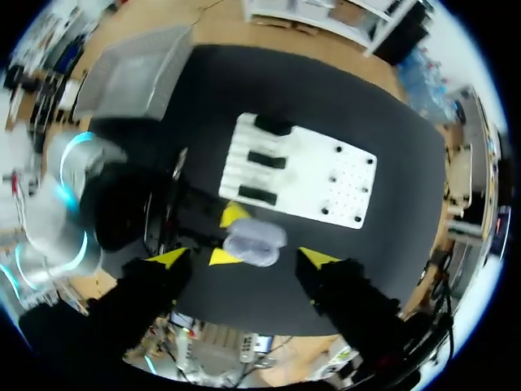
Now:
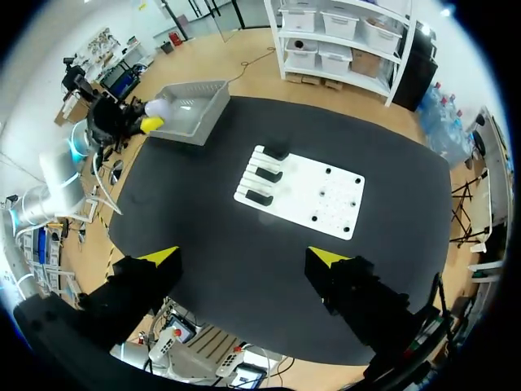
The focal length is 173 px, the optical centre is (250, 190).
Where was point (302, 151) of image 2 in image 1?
[304, 121]
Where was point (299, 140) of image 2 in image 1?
[298, 105]
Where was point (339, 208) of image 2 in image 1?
[350, 196]
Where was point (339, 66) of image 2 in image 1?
[316, 11]
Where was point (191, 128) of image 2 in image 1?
[144, 98]
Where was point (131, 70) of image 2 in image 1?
[74, 41]
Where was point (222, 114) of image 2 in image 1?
[184, 71]
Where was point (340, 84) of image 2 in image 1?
[315, 29]
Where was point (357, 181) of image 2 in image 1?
[369, 161]
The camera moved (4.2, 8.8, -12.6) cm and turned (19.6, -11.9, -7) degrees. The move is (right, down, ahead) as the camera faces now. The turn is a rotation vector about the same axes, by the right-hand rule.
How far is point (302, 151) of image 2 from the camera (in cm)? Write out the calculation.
Same point in image 1: (304, 121)
Lens distortion: too large to triangulate
Estimated depth ≈ 42.3 cm
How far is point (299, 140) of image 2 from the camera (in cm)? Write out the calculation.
Same point in image 1: (298, 105)
Lens distortion: too large to triangulate
Estimated depth ≈ 43.5 cm
